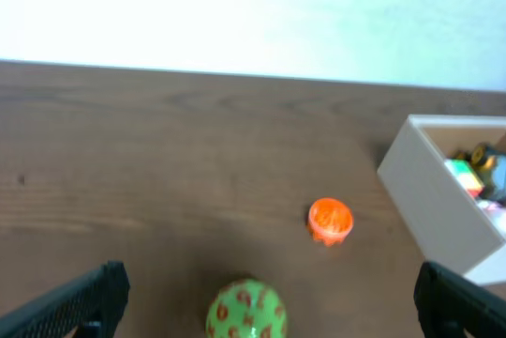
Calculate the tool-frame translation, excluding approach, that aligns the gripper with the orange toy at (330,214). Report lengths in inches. Right: 2.9 inches; down: 5.2 inches
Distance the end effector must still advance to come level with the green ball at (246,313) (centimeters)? About 8.5 centimeters
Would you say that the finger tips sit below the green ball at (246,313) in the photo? No
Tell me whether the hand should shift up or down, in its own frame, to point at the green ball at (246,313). Down
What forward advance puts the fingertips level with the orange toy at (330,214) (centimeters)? About 22.8 centimeters
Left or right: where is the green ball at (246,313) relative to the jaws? Left
